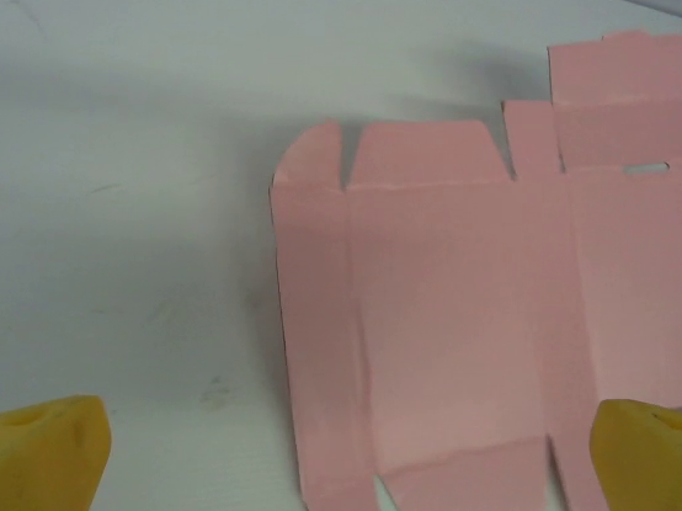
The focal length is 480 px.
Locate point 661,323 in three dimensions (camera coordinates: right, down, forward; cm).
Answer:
(18.6, 3.9, 27.8)

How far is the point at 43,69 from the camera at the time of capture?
0.901 feet

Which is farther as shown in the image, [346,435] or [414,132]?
[414,132]

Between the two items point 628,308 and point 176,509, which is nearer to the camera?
point 176,509

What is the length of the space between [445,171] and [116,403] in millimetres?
202

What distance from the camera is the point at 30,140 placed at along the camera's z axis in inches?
10.02

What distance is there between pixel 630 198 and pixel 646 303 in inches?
2.43

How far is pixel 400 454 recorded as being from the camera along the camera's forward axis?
9.50 inches

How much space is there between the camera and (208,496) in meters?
0.213

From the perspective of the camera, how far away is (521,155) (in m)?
0.277

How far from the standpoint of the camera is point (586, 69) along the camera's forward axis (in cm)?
27.9

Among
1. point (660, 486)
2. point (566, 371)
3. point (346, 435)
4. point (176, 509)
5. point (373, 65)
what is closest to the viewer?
point (660, 486)

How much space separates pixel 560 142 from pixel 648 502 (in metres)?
0.242

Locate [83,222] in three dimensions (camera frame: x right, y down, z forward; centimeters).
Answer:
(-13.2, -1.7, 24.6)

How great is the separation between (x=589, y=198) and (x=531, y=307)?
74 millimetres

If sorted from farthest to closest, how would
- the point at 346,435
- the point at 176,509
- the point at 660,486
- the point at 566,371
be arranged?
the point at 566,371 > the point at 346,435 > the point at 176,509 > the point at 660,486

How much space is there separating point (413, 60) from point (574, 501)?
31.6 cm

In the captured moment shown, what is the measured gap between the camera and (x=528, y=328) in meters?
0.268

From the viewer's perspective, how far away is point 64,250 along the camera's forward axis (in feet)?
0.777

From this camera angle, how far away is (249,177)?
0.287 m

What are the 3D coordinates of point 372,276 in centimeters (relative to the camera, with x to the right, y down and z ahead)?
(1.7, 1.1, 25.4)

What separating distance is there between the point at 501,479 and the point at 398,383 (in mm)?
75

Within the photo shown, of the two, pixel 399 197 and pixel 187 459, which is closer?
pixel 187 459
